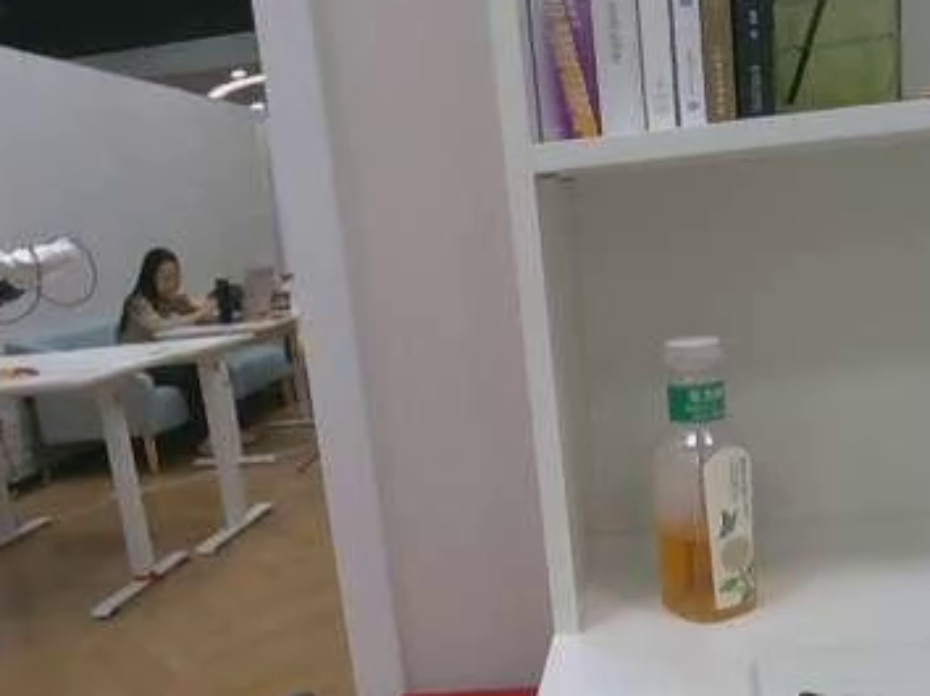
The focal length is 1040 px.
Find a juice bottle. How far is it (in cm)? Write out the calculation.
Position in the image: (702, 474)
Opposite edges: (694, 337), (709, 620)
Apparent size = √((709 - 694)² + (620 - 337)²) = 283 px
Physical size ≈ 20.3 cm
Depth = focal length · physical size / apparent size = 1040 · 20.3 / 283 = 74.6 cm
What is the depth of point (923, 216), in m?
0.87
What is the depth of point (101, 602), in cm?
330.9
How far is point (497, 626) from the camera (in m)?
1.04
